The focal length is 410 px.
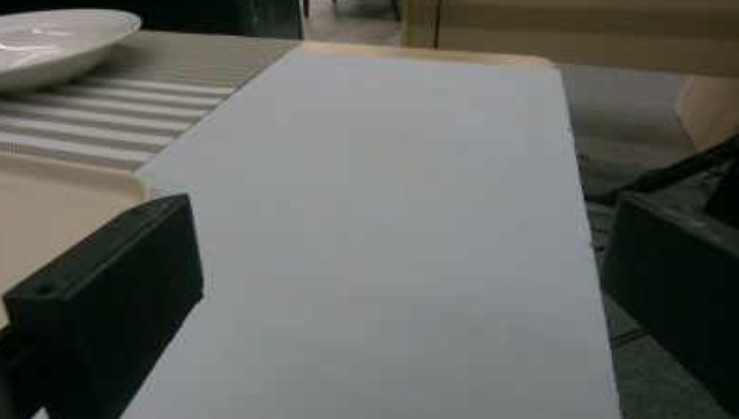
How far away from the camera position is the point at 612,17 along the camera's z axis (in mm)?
1292

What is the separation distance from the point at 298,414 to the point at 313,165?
160mm

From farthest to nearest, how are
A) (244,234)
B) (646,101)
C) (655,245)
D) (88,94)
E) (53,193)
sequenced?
(646,101) > (88,94) > (53,193) > (244,234) > (655,245)

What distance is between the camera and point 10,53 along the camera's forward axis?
1.422ft

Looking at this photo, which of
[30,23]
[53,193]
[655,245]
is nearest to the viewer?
[655,245]

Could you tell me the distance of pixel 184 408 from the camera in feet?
0.459

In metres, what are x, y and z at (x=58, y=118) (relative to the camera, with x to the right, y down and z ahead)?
(-0.251, -0.073, 0.329)

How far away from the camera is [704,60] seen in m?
1.286

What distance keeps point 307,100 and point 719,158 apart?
1257mm

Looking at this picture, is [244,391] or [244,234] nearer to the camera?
[244,391]

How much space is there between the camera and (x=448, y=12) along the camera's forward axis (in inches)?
55.29

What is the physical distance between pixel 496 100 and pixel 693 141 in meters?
1.794

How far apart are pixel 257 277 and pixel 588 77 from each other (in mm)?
2480

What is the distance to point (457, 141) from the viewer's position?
28.2 cm

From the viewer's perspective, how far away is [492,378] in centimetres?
14.4

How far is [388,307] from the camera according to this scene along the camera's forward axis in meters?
0.171

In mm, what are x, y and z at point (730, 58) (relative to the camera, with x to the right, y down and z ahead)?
(1130, -472, 1265)

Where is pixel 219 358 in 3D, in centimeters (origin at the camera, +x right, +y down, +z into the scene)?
(-5.7, 5.7, 15.5)

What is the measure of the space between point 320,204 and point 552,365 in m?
0.139

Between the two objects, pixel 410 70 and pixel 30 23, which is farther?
pixel 30 23

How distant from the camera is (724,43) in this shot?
1.250 meters

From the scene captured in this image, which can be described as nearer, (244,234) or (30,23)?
(244,234)

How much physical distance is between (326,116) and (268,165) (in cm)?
7.6
